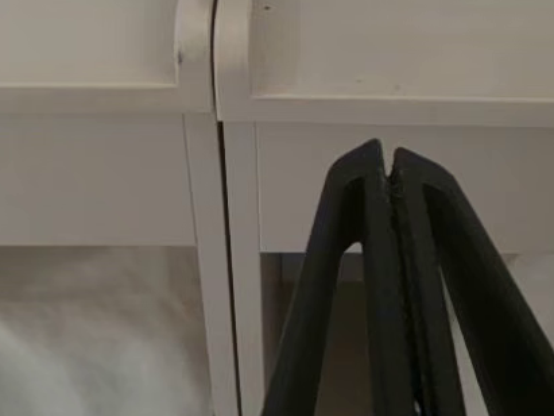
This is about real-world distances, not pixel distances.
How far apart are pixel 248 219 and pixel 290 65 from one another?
0.273ft

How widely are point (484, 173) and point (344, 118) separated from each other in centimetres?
7.2

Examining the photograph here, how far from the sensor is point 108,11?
42.1 cm

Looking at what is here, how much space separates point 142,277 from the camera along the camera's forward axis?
2.259ft

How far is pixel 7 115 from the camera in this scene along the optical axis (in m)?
0.387

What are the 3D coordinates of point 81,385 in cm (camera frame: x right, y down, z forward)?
(-15.1, 13.6, 68.1)

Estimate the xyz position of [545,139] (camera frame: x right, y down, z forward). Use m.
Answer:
(0.118, -0.030, 0.382)

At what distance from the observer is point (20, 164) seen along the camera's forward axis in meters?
0.408

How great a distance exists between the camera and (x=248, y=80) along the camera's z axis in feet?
1.205

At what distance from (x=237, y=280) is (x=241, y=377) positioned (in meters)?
0.082

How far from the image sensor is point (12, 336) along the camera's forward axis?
0.660m

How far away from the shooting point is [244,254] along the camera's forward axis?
452mm

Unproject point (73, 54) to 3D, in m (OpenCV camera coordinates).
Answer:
(-0.091, -0.068, 0.393)

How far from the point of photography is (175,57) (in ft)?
1.275

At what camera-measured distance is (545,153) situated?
38.7cm
